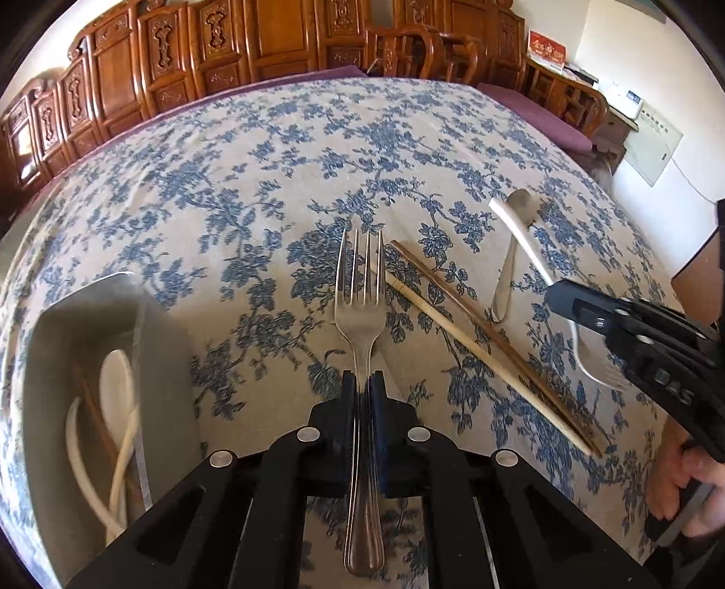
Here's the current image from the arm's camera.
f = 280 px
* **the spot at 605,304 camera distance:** 10.7 centimetres
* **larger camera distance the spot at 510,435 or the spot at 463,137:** the spot at 463,137
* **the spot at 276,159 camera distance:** 25.2 centimetres
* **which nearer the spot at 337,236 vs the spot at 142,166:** the spot at 337,236
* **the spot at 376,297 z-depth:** 16.2 centimetres
